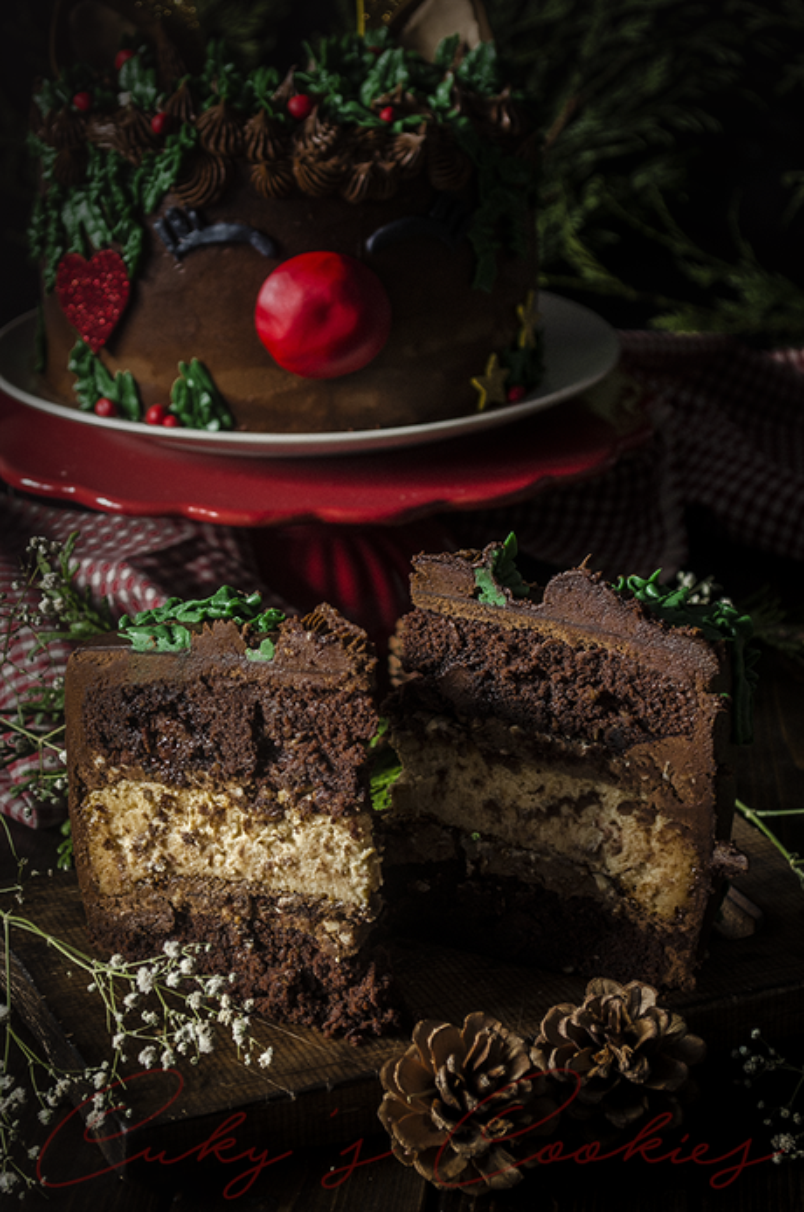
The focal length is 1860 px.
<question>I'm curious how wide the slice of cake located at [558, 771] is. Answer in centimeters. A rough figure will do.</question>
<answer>about 9 centimeters</answer>
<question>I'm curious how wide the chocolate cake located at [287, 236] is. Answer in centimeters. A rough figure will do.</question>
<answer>about 16 centimeters</answer>
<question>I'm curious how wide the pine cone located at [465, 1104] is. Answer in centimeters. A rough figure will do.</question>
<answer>about 4 centimeters</answer>
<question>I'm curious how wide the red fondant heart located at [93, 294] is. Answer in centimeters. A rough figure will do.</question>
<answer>about 3 centimeters</answer>
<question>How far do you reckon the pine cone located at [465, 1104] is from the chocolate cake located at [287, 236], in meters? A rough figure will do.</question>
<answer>about 0.27 meters</answer>
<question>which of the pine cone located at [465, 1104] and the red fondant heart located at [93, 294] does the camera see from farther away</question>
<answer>the red fondant heart</answer>
